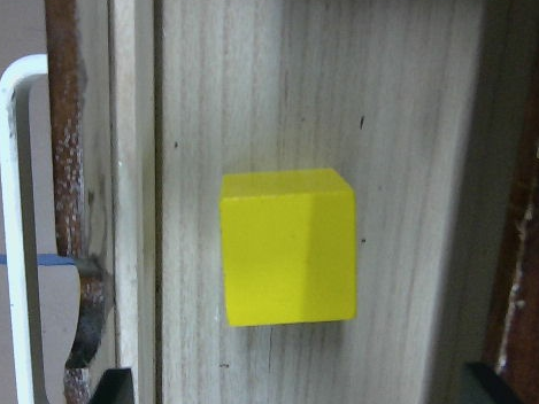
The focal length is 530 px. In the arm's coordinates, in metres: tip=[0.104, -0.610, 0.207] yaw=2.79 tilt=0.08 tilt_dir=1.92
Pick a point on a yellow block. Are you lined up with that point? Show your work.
Yellow block: at (287, 222)
Going straight down, the gripper lands at: (279, 322)
Error right in the picture ≈ 0.003 m
Error up in the picture ≈ 0.038 m
Picture right, in the arm's axes = (cos(yaw), sin(yaw)) = (cos(2.79), sin(2.79)) = (-0.939, 0.344)
Picture up, in the arm's axes = (-sin(yaw), cos(yaw)) = (-0.344, -0.939)
Move = error right × picture right + error up × picture up = 0.003 × (-0.939, 0.344) + 0.038 × (-0.344, -0.939) = (-0.016, -0.035) m
New position = tip + move = (0.104, -0.610) + (-0.016, -0.035) = (0.088, -0.645) m
Distance to move = √((-0.016)² + (-0.035)²) = 0.038 m
Lined up (within 0.02 m)? 0.038 ≥ 0.02, so no
